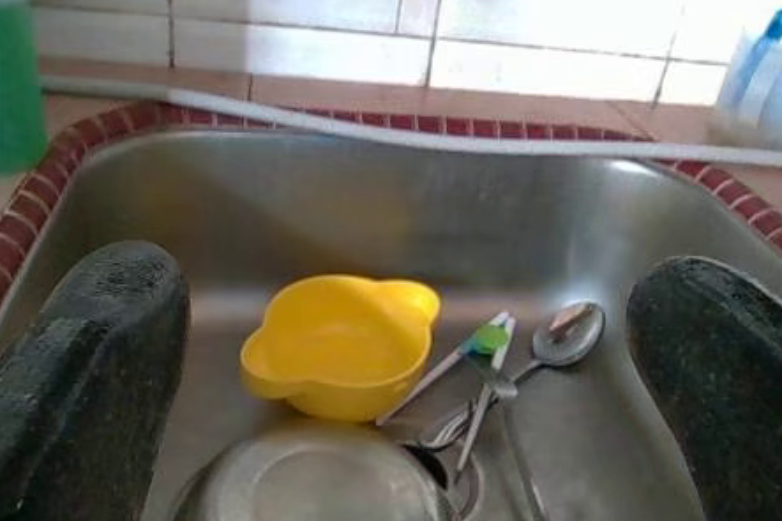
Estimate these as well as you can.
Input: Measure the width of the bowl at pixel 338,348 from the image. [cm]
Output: 10.3 centimetres
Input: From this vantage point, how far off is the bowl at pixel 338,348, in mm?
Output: 429 millimetres
